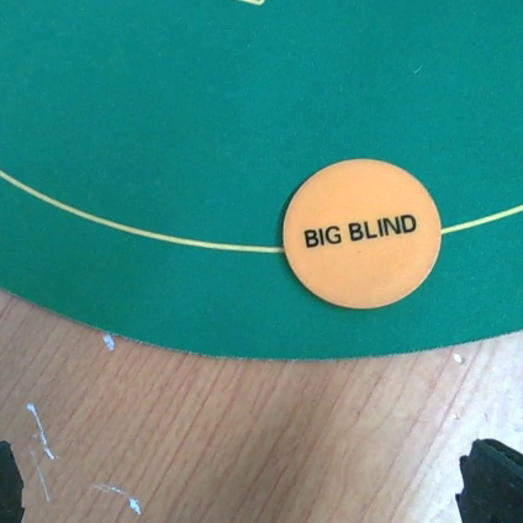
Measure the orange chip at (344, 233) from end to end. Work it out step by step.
True size ≈ 4.8 cm
Edge pixels: (284, 233), (440, 233)
Apparent size = 440 − 284 = 156 px
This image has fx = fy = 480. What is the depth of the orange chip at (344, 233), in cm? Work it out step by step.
Distance = focal length × true size / apparent size = 480 × 4.8 / 156 = 14.8 cm
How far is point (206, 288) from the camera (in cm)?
16.1
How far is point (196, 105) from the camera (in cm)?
17.2
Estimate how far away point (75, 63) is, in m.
0.182
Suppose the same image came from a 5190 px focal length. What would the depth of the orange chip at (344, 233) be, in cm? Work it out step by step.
Distance = focal length × true size / apparent size = 5190 × 4.8 / 156 = 159.7 cm
